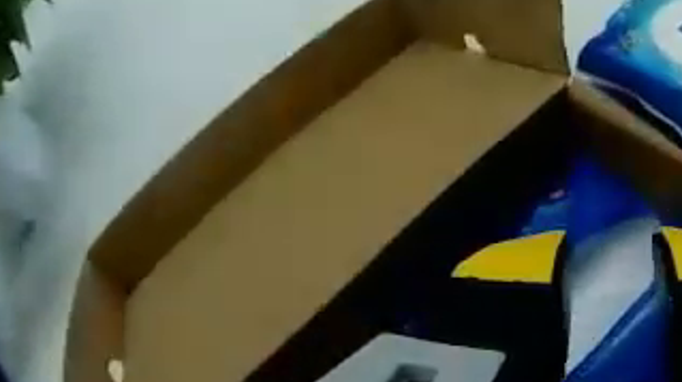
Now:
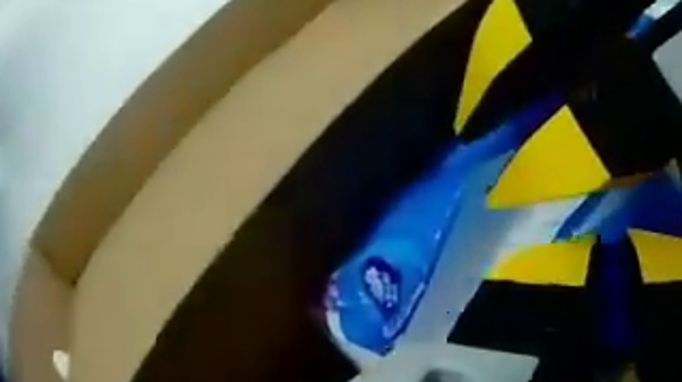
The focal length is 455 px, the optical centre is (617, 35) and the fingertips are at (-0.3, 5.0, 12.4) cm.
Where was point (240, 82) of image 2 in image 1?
[311, 122]
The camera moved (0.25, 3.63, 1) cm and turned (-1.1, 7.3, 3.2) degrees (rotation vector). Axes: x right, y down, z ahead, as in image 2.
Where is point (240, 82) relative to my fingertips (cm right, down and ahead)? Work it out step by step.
Match in image 1: (311, 122)
Lens distortion: too large to triangulate
Depth ~ 18.4 cm
Right of the camera ~ -20.7 cm
Down from the camera ~ 2.6 cm
Offset = (right, down, depth) - fingertips = (-20.7, 2.6, 18.4) - (-0.3, 5.0, 12.4) = (-20.4, -2.4, 6.0) cm
Would closing now pinch that exact spot? no
